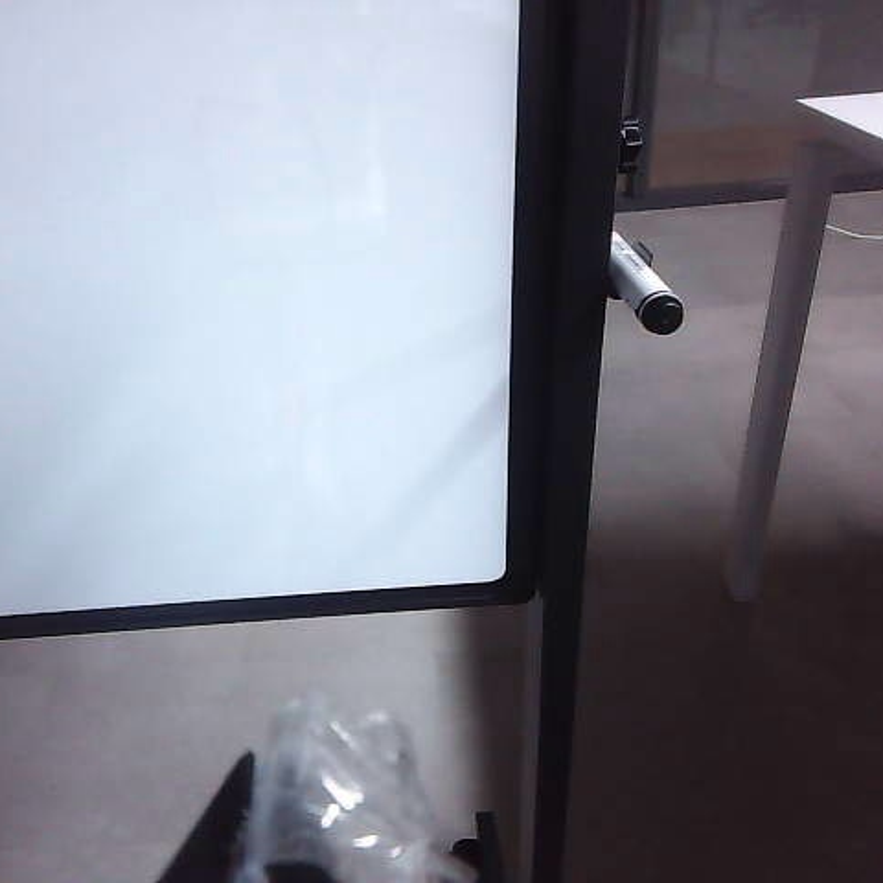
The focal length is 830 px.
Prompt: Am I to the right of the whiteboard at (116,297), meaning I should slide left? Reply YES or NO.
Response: YES

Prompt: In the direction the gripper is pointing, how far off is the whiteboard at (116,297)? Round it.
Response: Roughly 28 cm ahead of the tips.

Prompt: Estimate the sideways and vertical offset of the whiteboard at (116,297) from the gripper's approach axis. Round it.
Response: Move 10 cm to the left and 6 cm down.

